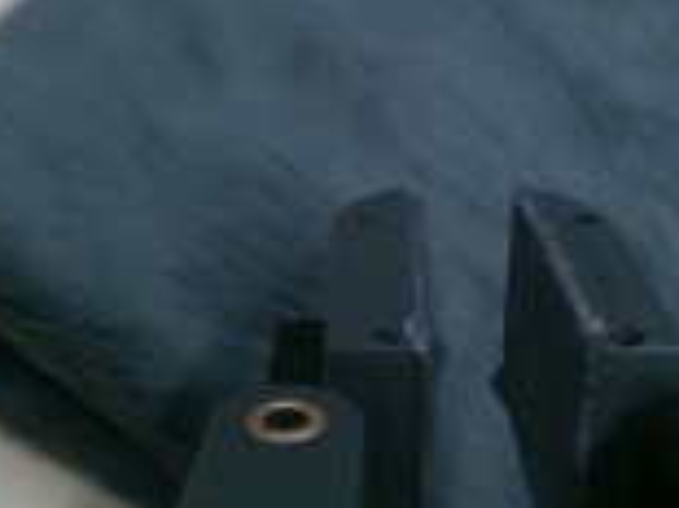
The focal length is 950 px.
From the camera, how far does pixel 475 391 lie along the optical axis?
0.476 ft

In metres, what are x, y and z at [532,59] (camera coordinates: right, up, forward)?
(0.040, 0.040, 0.192)

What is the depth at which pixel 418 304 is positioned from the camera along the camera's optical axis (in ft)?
0.277

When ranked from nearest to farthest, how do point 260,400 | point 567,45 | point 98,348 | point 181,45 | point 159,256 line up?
point 260,400 → point 98,348 → point 159,256 → point 181,45 → point 567,45

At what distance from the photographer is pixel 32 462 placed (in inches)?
5.20

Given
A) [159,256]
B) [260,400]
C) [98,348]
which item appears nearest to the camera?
[260,400]

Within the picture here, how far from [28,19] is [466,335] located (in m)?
0.088

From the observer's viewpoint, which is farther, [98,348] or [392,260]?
[98,348]

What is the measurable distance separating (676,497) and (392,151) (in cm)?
11.0

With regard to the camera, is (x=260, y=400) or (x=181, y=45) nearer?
(x=260, y=400)

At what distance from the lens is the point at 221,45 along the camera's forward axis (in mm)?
169

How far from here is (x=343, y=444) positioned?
7.0 cm

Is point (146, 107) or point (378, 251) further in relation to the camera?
point (146, 107)

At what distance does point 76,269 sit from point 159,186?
0.028 meters

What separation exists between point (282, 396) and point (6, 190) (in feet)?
0.221

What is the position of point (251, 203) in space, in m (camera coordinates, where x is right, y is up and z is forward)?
(-0.015, 0.009, 0.160)

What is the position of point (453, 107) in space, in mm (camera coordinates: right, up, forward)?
(22, 29, 182)

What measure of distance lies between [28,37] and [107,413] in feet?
0.223

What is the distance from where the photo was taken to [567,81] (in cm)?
19.0

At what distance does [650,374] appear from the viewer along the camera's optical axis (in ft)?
0.246

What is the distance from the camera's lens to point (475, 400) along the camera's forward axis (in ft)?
0.473

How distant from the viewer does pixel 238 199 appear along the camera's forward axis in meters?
0.159

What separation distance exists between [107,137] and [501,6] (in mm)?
92
